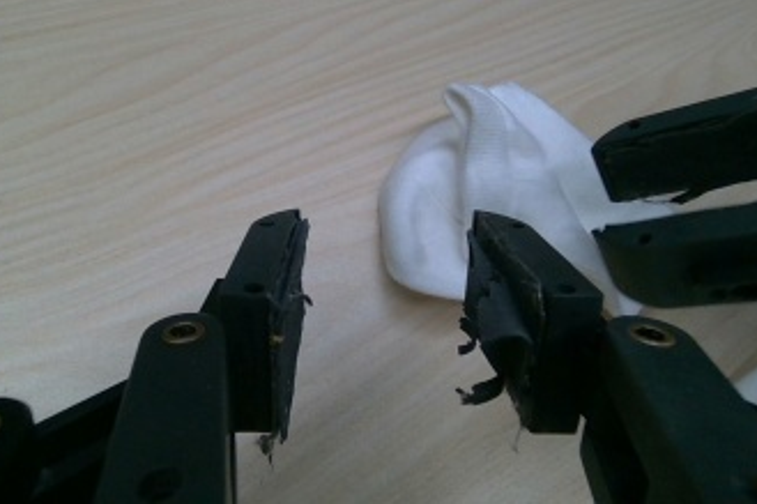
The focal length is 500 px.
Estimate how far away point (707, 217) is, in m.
0.108
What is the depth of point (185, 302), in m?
0.146
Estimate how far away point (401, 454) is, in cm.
12.9
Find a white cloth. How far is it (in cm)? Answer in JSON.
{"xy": [498, 162], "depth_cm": 16.6}
